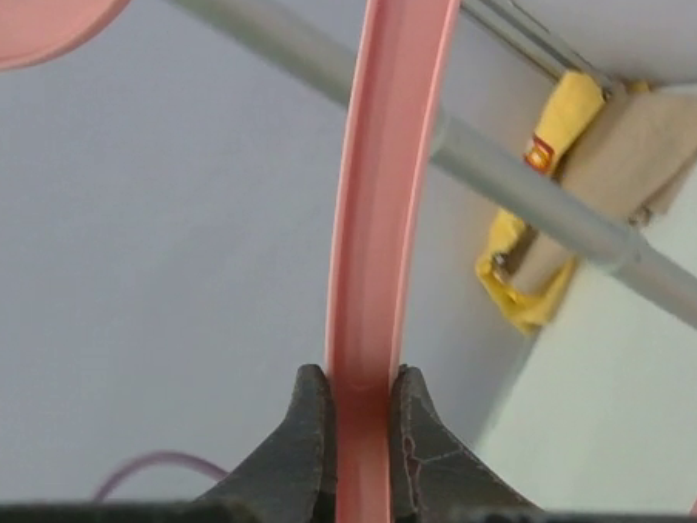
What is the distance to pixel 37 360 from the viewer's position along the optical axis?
0.615 meters

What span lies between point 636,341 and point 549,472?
150 millimetres

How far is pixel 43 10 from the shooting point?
131mm

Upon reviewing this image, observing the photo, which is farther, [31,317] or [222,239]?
[222,239]

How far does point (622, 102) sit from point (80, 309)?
583mm

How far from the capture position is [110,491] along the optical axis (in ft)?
2.157

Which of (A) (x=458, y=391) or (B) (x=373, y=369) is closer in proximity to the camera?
(B) (x=373, y=369)

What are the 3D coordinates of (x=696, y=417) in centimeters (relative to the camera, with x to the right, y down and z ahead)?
(28.3, 12.7, 52.2)

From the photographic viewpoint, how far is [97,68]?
0.600 meters

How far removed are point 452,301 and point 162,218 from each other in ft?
1.109

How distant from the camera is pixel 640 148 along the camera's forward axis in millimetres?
659

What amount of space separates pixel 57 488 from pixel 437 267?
17.84 inches

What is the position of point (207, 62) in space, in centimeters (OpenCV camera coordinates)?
(-12.9, -18.2, 63.2)

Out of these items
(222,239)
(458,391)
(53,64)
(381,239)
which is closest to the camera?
(381,239)

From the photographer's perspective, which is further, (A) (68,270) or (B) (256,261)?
(B) (256,261)

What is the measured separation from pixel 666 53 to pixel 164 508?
2.416 ft

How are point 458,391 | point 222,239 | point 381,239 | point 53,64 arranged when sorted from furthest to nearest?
1. point 458,391
2. point 222,239
3. point 53,64
4. point 381,239

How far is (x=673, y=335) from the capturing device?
57.6 centimetres

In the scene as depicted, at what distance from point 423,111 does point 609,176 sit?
0.603m

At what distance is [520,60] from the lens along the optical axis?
75.4cm

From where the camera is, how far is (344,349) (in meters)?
0.133

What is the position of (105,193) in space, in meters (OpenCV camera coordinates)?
(-0.219, -0.060, 0.617)

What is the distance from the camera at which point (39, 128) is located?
589 mm
